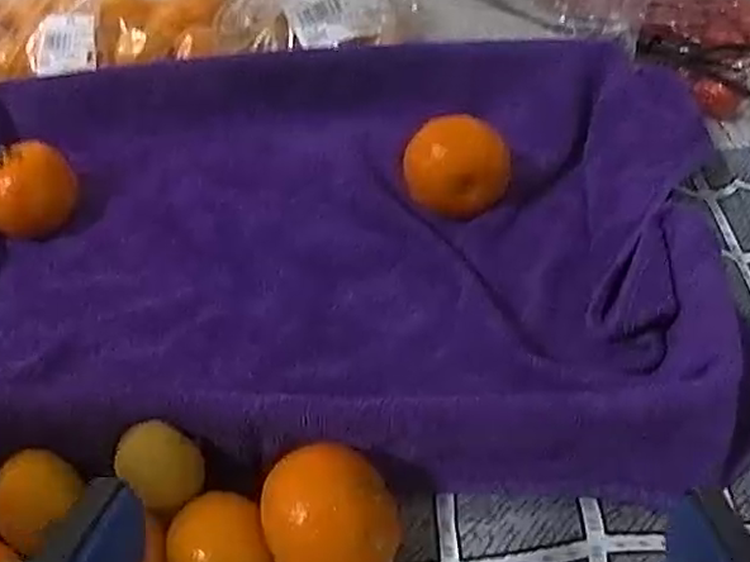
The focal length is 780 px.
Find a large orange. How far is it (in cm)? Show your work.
Position in the image: (328, 506)
Endpoints: (267, 541), (392, 496)
Size in the image = √((392 − 267)² + (541 − 496)²) = 133 px
Real size ≈ 3.5 cm
Distance from the camera = focal length × real size ÷ size in the image = 780 × 3.5 ÷ 133 = 20.5 cm
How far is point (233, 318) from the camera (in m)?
0.278
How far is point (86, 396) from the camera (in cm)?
21.7
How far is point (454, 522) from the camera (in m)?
0.220
